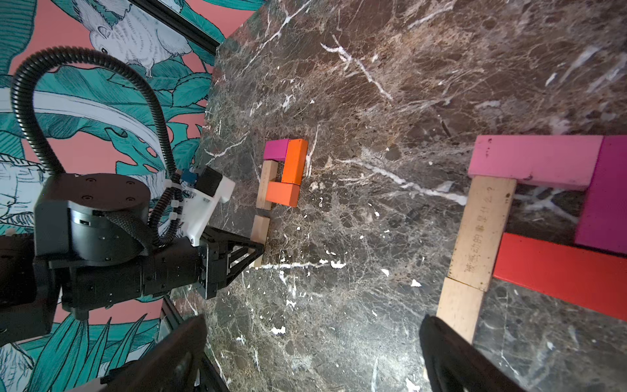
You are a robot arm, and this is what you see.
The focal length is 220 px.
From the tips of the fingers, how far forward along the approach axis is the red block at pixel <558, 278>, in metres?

0.036

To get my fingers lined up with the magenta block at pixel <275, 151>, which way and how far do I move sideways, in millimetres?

left 59

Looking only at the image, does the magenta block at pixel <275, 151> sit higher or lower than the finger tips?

higher

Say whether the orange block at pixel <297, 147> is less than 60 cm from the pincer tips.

yes

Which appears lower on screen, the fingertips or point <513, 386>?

point <513, 386>

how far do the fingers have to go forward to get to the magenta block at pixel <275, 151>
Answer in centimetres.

28.3

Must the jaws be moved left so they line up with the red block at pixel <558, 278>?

no

